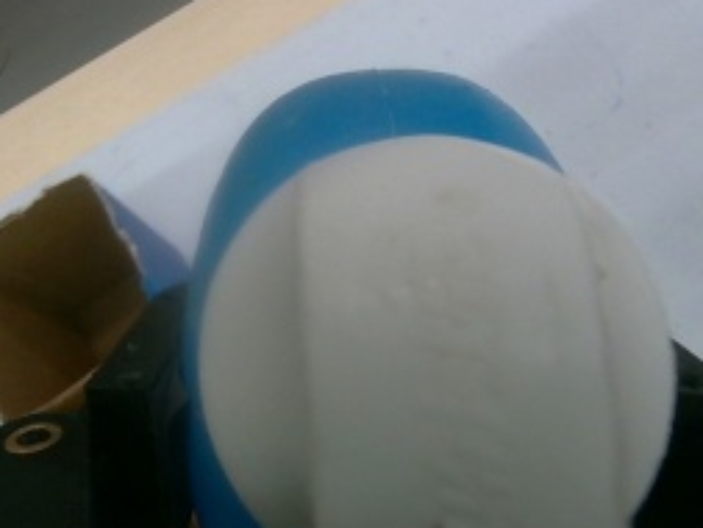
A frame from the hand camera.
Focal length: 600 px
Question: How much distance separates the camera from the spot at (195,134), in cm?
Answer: 50.0

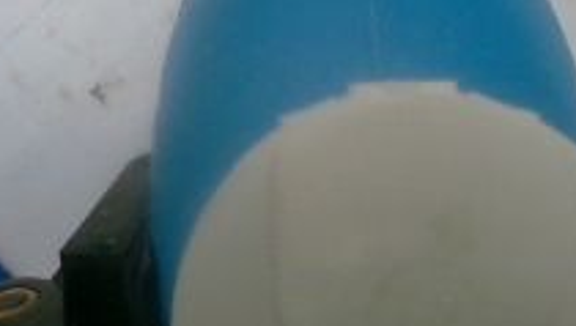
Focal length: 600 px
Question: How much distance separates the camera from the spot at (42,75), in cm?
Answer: 22.9

